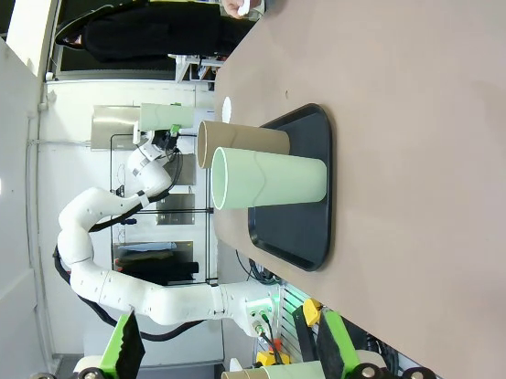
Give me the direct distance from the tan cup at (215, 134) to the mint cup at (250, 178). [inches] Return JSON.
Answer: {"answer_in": 6.1}
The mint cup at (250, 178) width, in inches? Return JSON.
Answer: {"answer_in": 2.8}
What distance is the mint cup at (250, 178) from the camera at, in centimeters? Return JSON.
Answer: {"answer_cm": 42.3}
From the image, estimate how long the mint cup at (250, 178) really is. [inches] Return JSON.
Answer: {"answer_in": 6.7}
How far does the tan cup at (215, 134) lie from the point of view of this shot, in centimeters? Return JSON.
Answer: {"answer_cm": 53.8}
